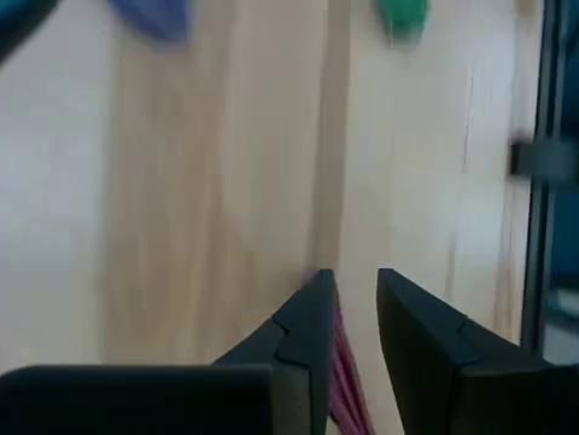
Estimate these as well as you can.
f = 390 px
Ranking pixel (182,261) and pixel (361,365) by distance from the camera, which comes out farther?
Pixel (361,365)
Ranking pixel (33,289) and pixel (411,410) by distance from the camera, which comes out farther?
Pixel (33,289)
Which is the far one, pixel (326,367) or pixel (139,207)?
Pixel (139,207)
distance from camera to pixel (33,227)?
Around 0.162 m
